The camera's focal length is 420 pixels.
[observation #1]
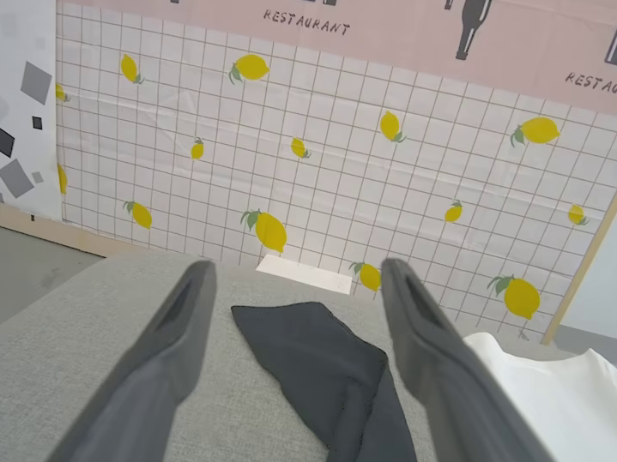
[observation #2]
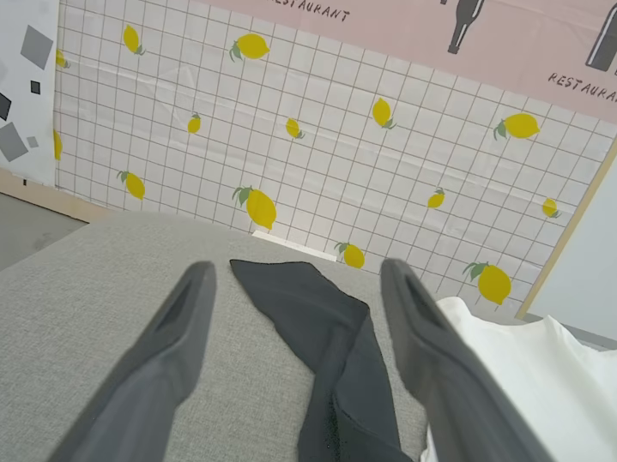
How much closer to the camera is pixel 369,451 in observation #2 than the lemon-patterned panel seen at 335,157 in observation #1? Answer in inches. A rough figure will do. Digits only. 27
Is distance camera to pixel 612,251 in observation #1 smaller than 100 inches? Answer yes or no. Yes.
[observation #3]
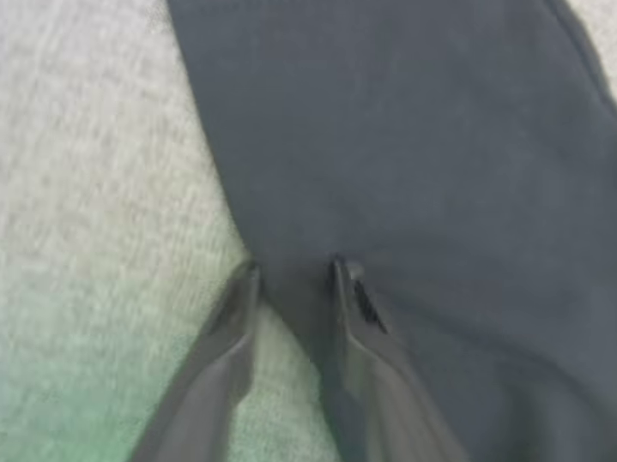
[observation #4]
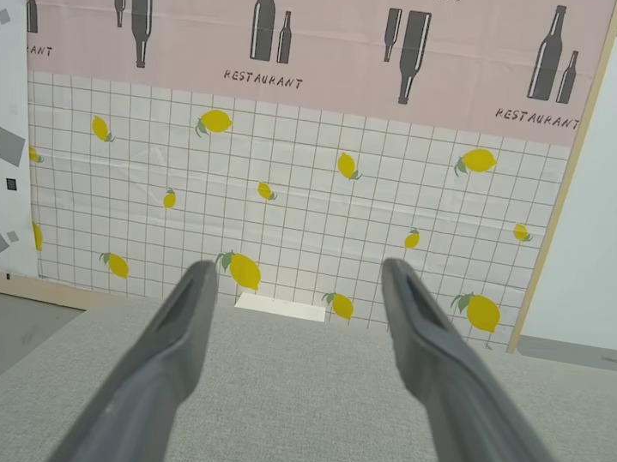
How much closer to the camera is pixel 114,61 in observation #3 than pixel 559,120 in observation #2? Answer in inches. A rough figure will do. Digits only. 31
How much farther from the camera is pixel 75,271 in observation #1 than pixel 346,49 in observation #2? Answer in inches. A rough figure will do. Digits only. 7
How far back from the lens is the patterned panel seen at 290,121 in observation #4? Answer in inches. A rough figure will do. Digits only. 38
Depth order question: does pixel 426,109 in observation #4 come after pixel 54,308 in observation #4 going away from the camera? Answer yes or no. No.
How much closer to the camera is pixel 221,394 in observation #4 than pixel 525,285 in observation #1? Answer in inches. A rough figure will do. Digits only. 23
